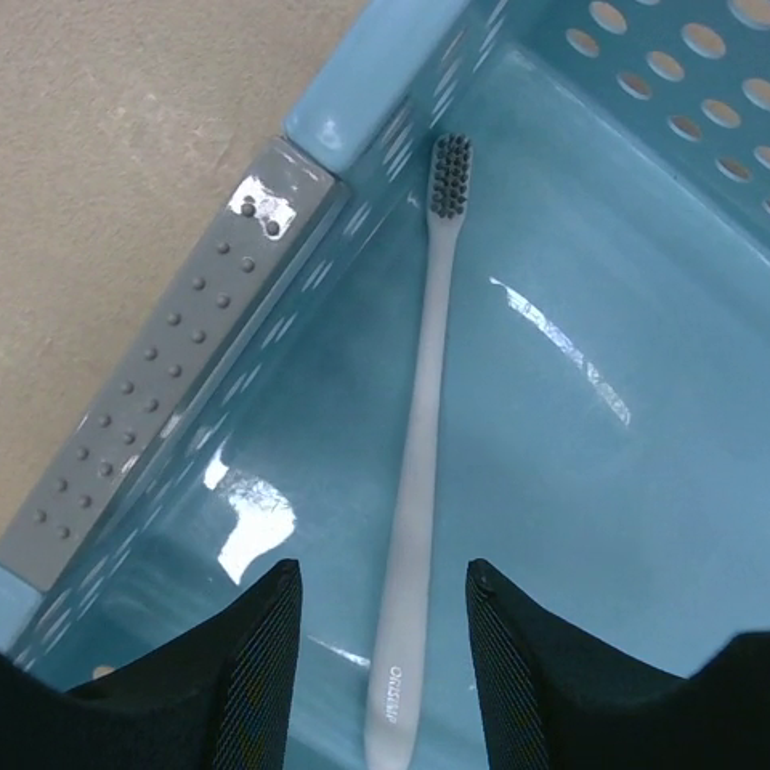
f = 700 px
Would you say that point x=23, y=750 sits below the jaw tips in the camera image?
yes

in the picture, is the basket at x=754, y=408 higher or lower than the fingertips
higher

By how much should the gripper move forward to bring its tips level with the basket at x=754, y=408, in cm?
5.3 cm

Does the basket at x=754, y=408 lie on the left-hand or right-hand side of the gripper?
right

